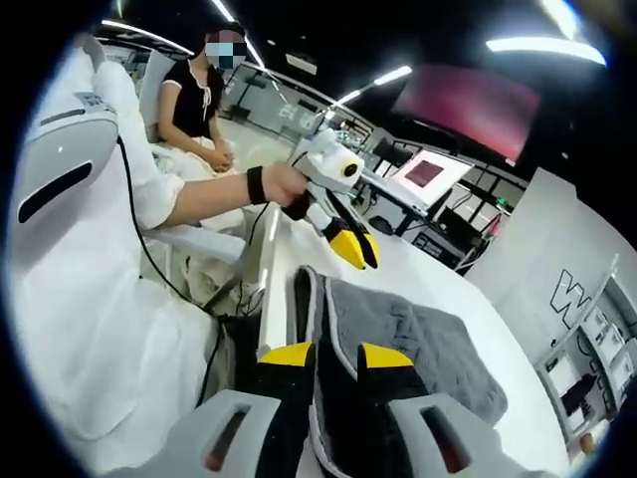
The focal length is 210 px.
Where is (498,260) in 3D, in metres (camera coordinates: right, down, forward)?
(2.111, 0.154, 2.028)

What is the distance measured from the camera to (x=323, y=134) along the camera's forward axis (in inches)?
10.32

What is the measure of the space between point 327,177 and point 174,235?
0.295 metres

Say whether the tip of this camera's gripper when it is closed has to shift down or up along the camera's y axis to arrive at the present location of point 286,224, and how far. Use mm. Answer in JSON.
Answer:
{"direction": "up", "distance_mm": 94}

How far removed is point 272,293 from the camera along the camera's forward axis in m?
0.202

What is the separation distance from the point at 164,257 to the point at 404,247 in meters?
1.075

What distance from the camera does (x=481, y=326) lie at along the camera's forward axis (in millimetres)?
489

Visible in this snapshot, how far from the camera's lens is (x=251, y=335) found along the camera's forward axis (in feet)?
1.008

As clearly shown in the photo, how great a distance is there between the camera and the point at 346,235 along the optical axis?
9.69 inches

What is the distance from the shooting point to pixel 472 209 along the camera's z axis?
3.290 meters

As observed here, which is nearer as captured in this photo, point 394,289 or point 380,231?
point 394,289

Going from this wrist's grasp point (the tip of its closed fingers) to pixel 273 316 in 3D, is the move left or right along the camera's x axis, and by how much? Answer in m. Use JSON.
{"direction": "left", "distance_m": 0.063}

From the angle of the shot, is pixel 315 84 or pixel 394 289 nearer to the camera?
pixel 394 289

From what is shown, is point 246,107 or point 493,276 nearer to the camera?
point 493,276

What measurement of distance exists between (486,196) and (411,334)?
4.143m

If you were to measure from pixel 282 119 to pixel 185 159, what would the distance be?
5.559m

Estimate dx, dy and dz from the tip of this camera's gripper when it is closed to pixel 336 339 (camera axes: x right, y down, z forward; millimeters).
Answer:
(-6, 16, 27)

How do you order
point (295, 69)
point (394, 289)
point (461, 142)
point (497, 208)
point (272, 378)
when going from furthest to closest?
point (295, 69), point (497, 208), point (461, 142), point (394, 289), point (272, 378)

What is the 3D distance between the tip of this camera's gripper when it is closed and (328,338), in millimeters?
38

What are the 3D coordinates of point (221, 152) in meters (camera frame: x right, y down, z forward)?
(-0.449, -0.394, 0.722)

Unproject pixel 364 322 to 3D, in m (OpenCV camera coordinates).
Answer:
(0.034, 0.074, 0.200)

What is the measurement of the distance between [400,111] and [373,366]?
3.060 feet

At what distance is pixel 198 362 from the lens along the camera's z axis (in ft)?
0.578

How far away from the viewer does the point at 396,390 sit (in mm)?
63

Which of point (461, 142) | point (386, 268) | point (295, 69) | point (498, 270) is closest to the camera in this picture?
point (386, 268)

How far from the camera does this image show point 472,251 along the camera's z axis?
2322 mm

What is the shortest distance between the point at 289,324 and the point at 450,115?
2.583 ft
